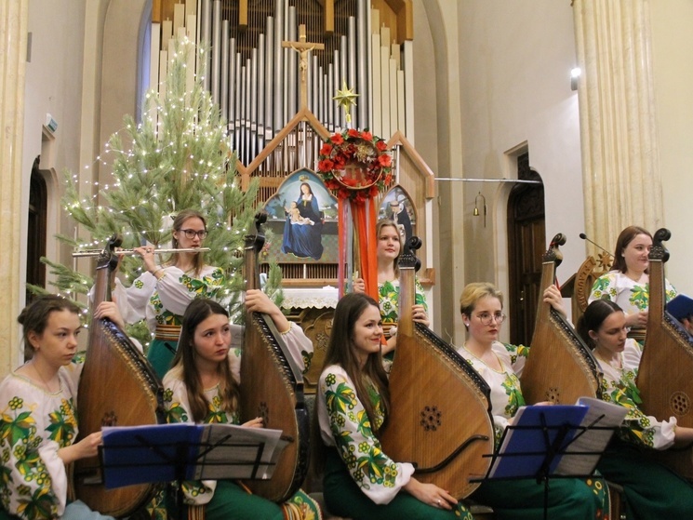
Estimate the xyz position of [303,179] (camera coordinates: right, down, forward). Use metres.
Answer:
(-0.45, -0.85, 8.05)

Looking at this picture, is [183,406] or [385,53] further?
[385,53]

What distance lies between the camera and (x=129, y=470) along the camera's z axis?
2473 mm

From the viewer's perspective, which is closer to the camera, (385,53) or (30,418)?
(30,418)

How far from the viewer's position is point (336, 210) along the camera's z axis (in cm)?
805

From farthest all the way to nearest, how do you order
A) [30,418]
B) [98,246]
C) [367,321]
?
[98,246] → [367,321] → [30,418]

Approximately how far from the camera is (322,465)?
10.7 feet

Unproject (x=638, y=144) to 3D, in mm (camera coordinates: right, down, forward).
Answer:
(2429, -959, 6342)

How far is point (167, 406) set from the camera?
9.65 ft

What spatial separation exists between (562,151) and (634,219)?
1575 millimetres

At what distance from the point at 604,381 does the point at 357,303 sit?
127 cm

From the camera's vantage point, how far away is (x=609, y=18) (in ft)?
21.7

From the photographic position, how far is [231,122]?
366 inches

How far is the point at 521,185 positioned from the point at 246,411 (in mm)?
6346

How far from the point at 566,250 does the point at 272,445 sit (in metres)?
5.59

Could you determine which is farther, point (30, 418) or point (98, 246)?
point (98, 246)

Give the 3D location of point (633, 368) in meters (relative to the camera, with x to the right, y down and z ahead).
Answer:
(1.48, 0.56, 3.92)

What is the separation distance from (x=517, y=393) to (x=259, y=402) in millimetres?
1227

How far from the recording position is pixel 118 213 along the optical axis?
605cm

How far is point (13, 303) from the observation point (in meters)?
5.01

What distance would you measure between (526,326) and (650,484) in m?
5.10

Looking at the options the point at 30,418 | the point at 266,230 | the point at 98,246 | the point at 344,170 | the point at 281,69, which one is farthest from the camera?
the point at 281,69

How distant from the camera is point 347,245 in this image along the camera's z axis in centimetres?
430
